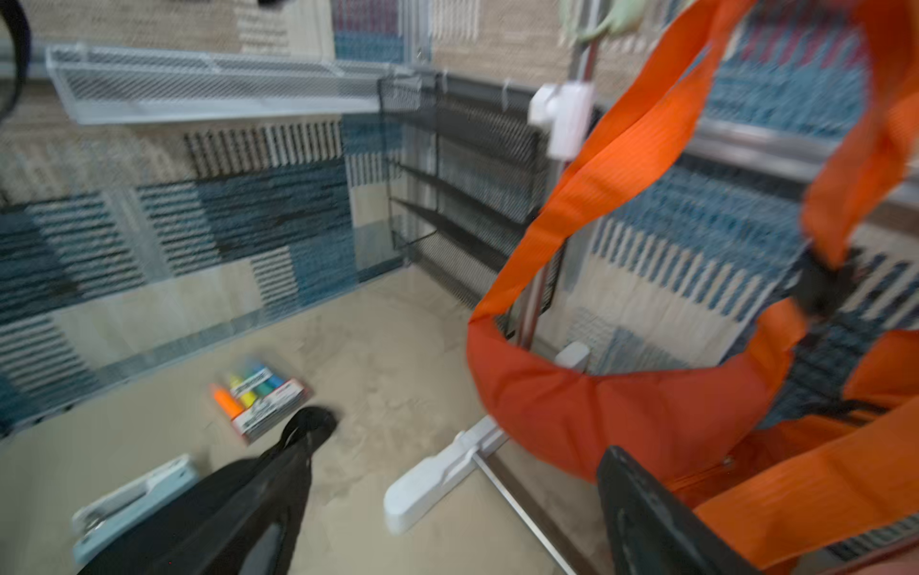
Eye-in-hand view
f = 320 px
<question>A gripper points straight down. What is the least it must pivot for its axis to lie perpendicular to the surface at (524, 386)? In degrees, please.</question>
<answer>45</answer>
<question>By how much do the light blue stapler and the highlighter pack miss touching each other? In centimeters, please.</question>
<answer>5.5</answer>
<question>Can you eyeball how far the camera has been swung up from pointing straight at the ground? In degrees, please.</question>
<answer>55</answer>
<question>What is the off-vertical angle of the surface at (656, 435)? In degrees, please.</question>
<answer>24</answer>
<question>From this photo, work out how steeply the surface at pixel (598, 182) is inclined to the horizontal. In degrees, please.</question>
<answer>79</answer>
